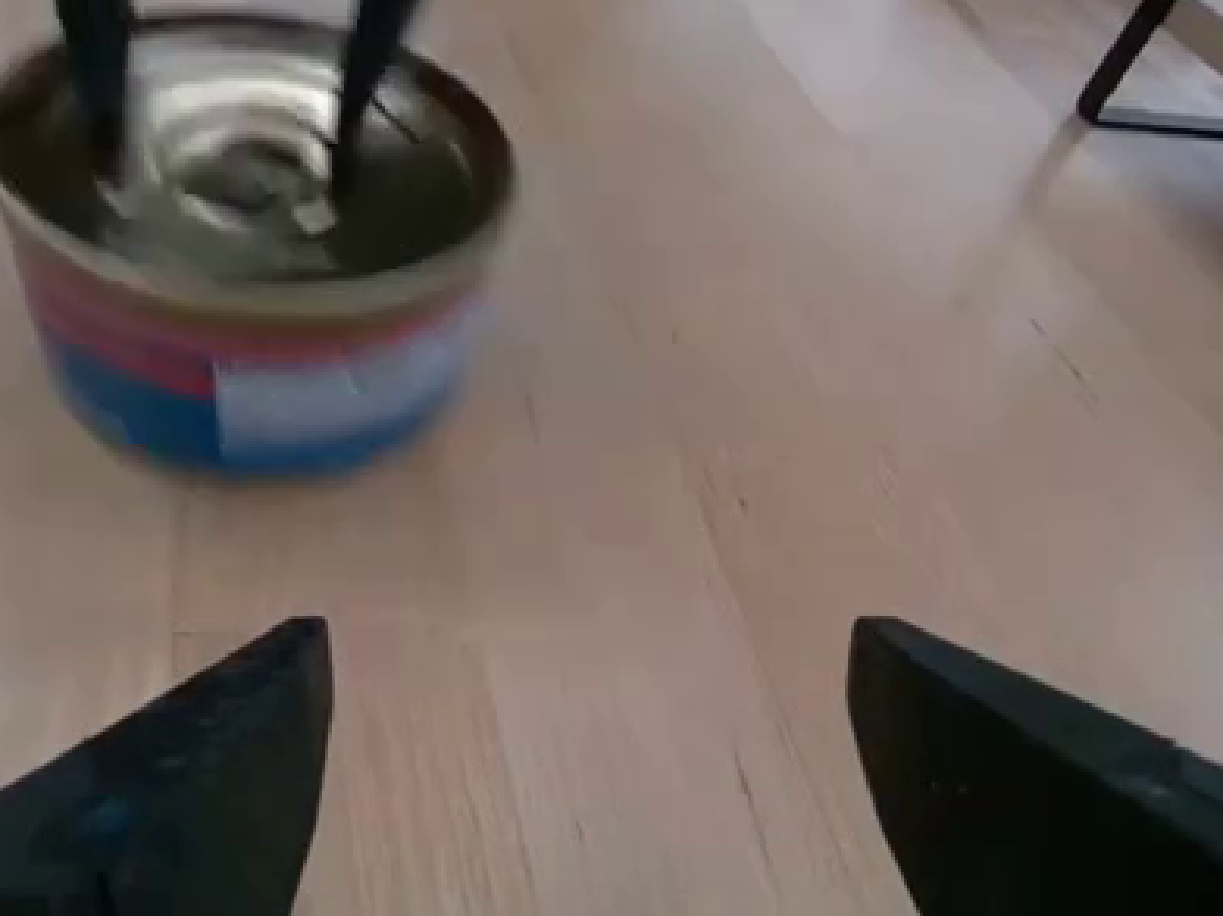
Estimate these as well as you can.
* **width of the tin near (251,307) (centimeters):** 7
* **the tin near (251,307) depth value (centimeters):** 15
